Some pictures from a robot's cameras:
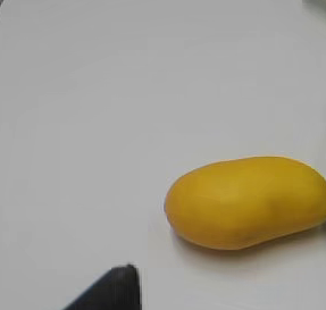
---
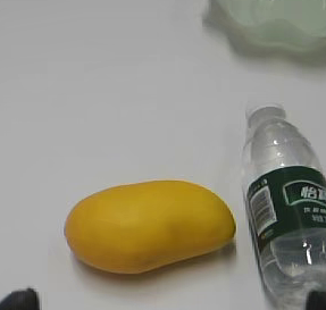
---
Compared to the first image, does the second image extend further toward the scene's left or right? right
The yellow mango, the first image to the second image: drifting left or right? left
